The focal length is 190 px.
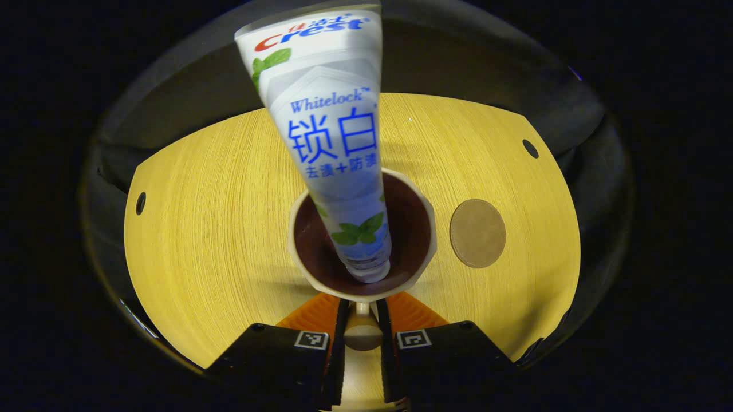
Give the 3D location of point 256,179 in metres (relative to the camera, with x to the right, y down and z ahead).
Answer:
(-0.156, -0.051, 0.229)

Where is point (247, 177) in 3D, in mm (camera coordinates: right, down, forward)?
(-175, -56, 229)

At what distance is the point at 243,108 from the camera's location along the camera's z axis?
262 mm

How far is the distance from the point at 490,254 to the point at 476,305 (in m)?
0.091

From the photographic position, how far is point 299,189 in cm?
22.9

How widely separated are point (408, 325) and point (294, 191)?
212 millimetres

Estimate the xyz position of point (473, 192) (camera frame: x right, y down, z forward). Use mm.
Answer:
(168, -32, 248)

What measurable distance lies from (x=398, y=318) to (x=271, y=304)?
17.5cm

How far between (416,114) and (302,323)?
374mm

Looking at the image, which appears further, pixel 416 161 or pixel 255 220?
pixel 416 161

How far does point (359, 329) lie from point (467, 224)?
22.4 centimetres

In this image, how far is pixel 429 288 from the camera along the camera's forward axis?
0.675ft

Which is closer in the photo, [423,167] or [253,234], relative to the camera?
[253,234]

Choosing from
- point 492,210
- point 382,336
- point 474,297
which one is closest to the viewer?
point 382,336

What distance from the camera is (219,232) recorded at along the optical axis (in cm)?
19.9

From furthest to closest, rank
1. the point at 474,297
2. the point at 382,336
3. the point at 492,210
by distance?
the point at 492,210, the point at 474,297, the point at 382,336

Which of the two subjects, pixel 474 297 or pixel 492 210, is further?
pixel 492 210

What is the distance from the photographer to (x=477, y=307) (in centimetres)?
19.7

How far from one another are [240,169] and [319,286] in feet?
0.834

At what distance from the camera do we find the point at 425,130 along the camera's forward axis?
0.915ft

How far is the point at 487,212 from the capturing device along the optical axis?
24.1 cm

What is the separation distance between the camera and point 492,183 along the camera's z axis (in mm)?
258

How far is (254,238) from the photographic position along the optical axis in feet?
0.664
